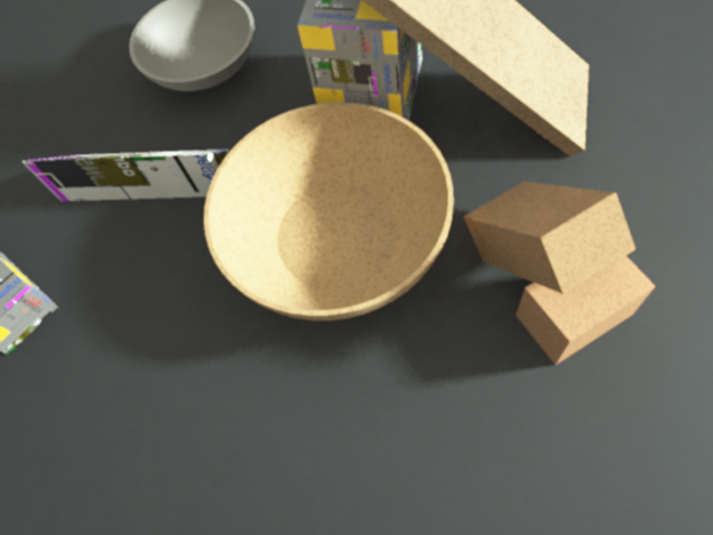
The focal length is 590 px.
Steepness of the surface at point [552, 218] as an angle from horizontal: 46 degrees
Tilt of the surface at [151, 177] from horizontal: 90 degrees
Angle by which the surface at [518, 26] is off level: 41 degrees
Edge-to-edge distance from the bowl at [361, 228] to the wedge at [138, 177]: 0.012 meters
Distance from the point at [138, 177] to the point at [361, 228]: 0.156 meters
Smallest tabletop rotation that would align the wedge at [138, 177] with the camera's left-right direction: 2 degrees
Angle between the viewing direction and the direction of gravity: 27 degrees
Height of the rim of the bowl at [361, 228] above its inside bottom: 0.043 meters
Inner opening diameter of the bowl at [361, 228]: 0.145 meters
